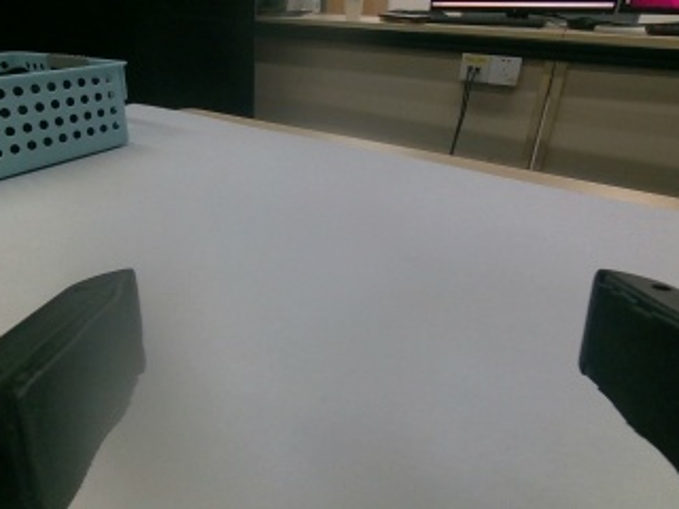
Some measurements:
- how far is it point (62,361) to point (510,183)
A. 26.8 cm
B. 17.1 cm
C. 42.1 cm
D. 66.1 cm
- C
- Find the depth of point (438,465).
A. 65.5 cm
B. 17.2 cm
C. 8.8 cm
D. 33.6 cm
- B
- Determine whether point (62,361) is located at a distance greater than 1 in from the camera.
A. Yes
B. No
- A
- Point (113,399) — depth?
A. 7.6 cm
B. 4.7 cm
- A
